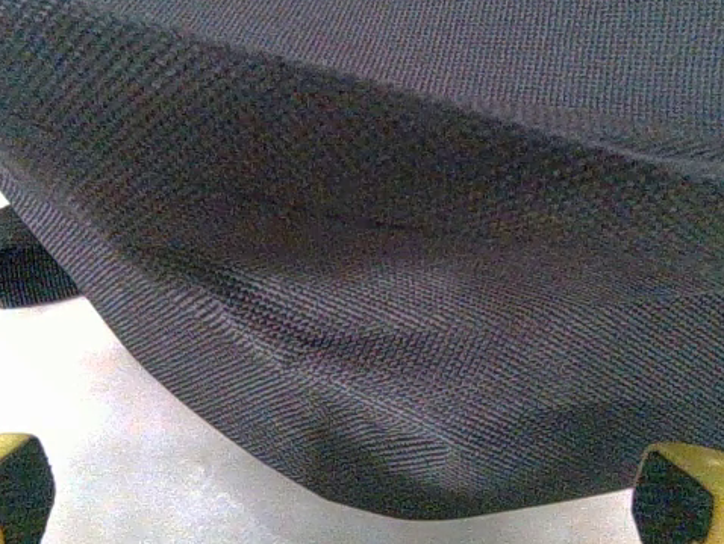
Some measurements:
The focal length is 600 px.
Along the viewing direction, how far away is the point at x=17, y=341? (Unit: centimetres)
About 17.2 cm.
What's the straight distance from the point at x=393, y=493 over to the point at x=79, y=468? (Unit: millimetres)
About 84 mm.
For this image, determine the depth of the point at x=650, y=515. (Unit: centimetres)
About 9.3 cm.
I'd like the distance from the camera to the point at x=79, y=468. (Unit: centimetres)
About 15.1 cm.
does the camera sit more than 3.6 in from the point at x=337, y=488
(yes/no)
Yes.
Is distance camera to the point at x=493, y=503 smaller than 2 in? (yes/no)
No.
